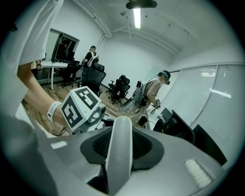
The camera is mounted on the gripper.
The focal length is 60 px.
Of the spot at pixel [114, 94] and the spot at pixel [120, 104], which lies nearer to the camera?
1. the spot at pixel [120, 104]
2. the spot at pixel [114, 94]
2
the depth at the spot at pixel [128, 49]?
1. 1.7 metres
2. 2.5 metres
2
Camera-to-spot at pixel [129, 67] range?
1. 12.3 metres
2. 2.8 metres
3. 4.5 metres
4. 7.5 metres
2
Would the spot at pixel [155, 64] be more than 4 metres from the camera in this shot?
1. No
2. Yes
1
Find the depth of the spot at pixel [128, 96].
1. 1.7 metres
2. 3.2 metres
2
